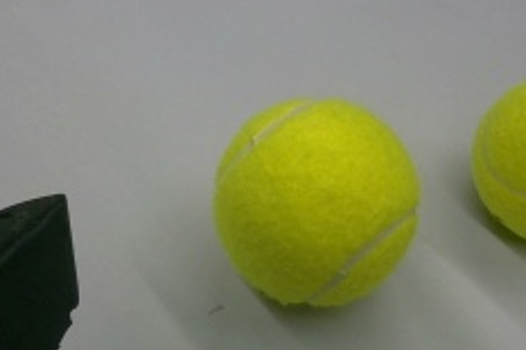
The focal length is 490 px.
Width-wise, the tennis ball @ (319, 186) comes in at 5.9 centimeters.
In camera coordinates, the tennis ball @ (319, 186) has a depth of 13.0 centimeters.
